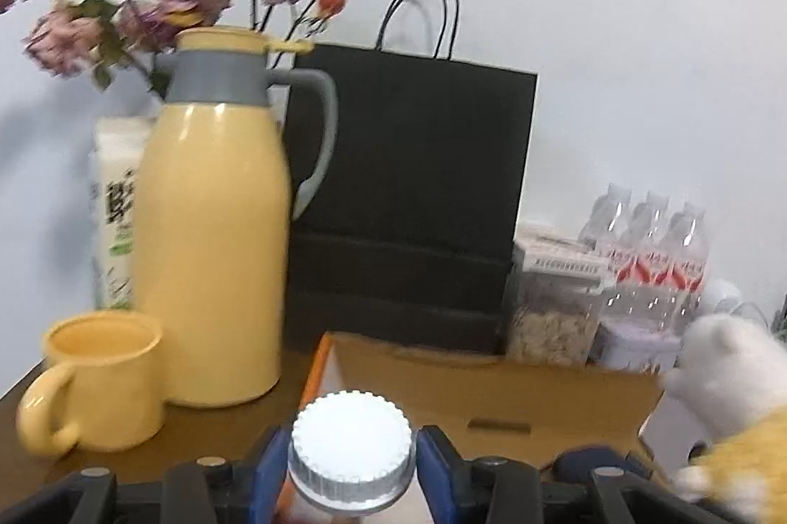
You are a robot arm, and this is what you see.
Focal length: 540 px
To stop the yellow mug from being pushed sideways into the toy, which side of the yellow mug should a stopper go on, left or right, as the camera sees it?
right

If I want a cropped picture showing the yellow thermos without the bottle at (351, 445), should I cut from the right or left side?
right

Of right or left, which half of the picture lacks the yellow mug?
right

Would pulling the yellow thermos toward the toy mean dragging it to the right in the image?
yes

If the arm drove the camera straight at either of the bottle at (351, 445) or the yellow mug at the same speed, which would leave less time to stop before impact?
the bottle

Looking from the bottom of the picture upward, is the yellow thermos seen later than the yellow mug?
yes

